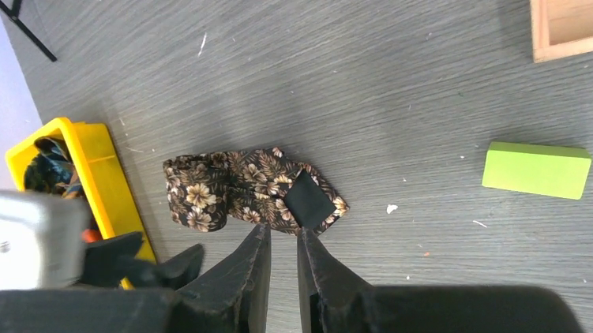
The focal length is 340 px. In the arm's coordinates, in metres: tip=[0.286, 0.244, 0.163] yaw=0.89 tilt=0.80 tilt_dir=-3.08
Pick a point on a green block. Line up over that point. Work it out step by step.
Green block: at (531, 169)
Where the gripper would land: (395, 166)
Gap right in the image ≈ 0.088 m
Gap up in the image ≈ 0.014 m
Image right, in the arm's axes = (cos(yaw), sin(yaw)) = (cos(0.89), sin(0.89)) = (0.629, 0.777)
Image up, in the arm's axes = (-sin(yaw), cos(yaw)) = (-0.777, 0.629)
Move = gap right · image right + gap up · image up = 0.088 · (0.629, 0.777) + 0.014 · (-0.777, 0.629) = (0.044, 0.077) m
New position = tip + move = (0.286, 0.244) + (0.044, 0.077) = (0.330, 0.321) m
Distance to move = √(0.044² + 0.077²) = 0.089 m
Lined up already (within 0.02 m)? 0.089 ≥ 0.02, so no
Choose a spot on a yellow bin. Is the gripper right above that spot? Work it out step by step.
Yellow bin: at (88, 140)
Where the gripper would land: (395, 166)
Gap right in the image ≈ -0.391 m
Gap up in the image ≈ -0.008 m (as if seen from straight overhead; perspective puts the point's pixel above the landing spot)
Image right, in the arm's axes = (cos(yaw), sin(yaw)) = (cos(0.89), sin(0.89)) = (0.629, 0.777)
Image up, in the arm's axes = (-sin(yaw), cos(yaw)) = (-0.777, 0.629)
Move = gap right · image right + gap up · image up = -0.391 · (0.629, 0.777) + (-0.008) · (-0.777, 0.629) = (-0.240, -0.309) m
New position = tip + move = (0.286, 0.244) + (-0.240, -0.309) = (0.046, -0.065) m
Distance to move = √((-0.240)² + (-0.309)²) = 0.391 m
Lined up (within 0.02 m)? 0.391 ≥ 0.02, so no
